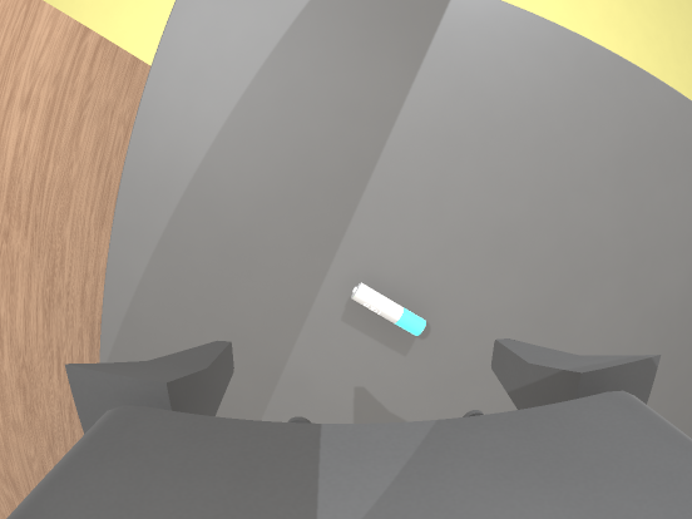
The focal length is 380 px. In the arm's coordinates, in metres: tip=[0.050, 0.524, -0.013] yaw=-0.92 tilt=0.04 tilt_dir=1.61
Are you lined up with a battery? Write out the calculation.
Battery: pixel (389, 309)
Where the gripper would land: (359, 296)
Offset right in the picture ≈ 0.016 m
Offset up in the picture ≈ -0.007 m
Picture right, in the arm's axes = (cos(yaw), sin(yaw)) = (cos(-0.92), sin(-0.92)) = (0.606, -0.796)
Picture up, in the arm's axes = (-sin(yaw), cos(yaw)) = (0.796, 0.606)
Move = offset right × picture right + offset up × picture up = 0.016 × (0.606, -0.796) + (-0.007) × (0.796, 0.606) = (0.004, -0.017) m
Target = tip + move = (0.050, 0.524) + (0.004, -0.017) = (0.054, 0.507) m
Distance to move = √(0.004² + (-0.017)²) = 0.017 m
Lined up (within 0.02 m)? 0.017 < 0.02, so yes
